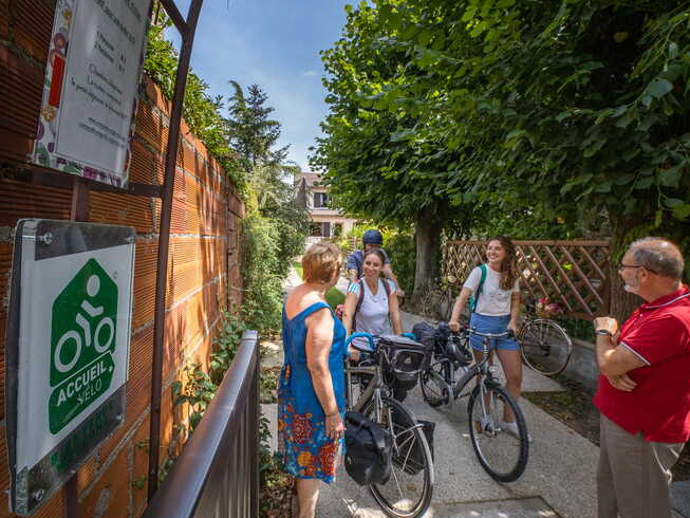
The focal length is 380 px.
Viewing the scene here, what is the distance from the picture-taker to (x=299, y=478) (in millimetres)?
2299

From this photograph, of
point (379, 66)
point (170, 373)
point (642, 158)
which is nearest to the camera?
point (170, 373)

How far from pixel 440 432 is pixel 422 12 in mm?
4305

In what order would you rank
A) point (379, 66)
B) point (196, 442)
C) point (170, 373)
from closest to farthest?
point (196, 442)
point (170, 373)
point (379, 66)

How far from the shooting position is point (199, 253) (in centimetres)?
293

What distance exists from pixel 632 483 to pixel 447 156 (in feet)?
22.5

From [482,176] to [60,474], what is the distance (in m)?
4.16

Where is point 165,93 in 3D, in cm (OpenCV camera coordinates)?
(-91, -84, 201)

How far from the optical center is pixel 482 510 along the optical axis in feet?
8.77

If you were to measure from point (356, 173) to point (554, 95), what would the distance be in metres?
6.41

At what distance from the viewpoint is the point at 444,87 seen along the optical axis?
412 cm

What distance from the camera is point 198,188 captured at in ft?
9.49

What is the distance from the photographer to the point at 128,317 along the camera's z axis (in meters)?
0.92

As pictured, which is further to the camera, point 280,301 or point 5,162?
point 280,301

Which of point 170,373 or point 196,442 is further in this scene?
point 170,373

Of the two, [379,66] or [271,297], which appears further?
[379,66]

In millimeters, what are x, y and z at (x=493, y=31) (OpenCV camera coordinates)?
(1226, -1857, 3084)

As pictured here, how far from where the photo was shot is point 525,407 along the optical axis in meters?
4.43

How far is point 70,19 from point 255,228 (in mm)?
6003

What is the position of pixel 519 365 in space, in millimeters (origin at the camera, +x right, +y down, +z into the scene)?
(1711, 1043, 3564)

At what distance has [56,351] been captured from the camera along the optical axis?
2.04 ft

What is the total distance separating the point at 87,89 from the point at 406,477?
3.03 metres

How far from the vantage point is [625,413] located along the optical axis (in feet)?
6.29
